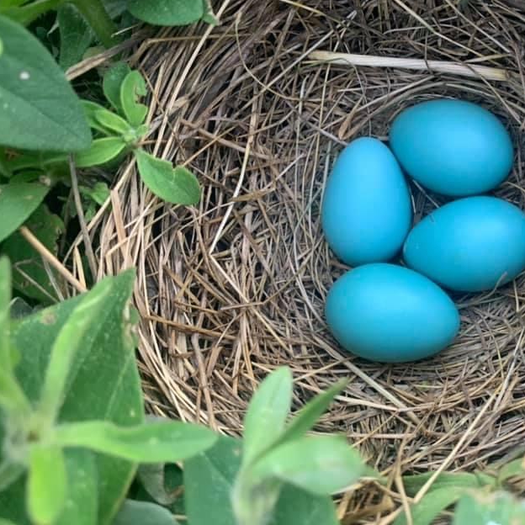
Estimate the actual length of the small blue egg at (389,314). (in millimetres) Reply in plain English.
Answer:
The actual length of the small blue egg at (389,314) is close to 31mm.
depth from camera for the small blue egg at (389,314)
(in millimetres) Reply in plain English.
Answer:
The depth at the small blue egg at (389,314) is 266mm.
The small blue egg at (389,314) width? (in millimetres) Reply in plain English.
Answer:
The true width of the small blue egg at (389,314) is 22mm.
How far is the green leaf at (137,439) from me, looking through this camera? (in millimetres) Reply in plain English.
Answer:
The camera's distance to the green leaf at (137,439) comes out to 180mm.
